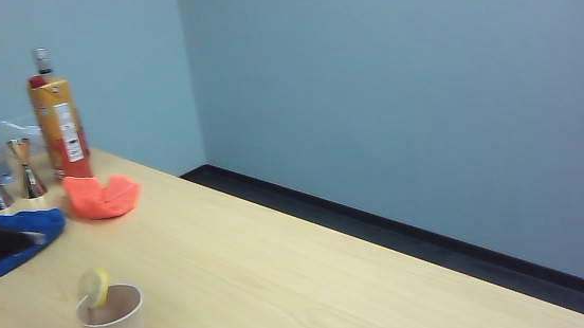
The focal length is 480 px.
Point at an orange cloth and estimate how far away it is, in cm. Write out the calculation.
Pixel: (93, 202)
Edges: (69, 198), (138, 196)
Size in pixels = √((138 - 69)² + (198 - 196)²) = 69 px
True size ≈ 13.4 cm
Distance from the camera = focal length · true size / size in pixels = 480 · 13.4 / 69 = 93.2 cm
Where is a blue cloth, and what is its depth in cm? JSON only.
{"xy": [47, 221], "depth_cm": 88.1}
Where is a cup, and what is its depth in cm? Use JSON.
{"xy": [112, 326], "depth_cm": 52.5}
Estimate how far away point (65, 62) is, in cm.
217.0
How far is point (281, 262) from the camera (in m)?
0.754
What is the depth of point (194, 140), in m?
2.888
